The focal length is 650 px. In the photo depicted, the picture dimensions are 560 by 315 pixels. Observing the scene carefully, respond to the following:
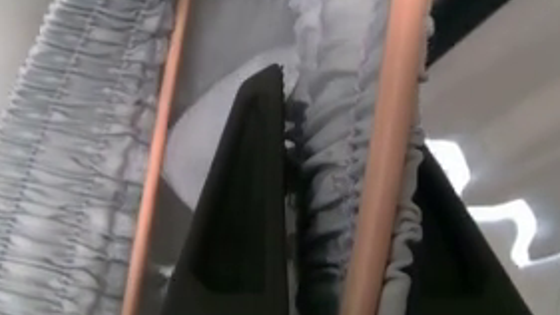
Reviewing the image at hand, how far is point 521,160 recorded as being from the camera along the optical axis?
1286 mm

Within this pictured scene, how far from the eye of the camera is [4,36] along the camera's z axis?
45.75 inches

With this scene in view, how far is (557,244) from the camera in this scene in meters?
1.46

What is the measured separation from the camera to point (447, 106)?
1.29 m
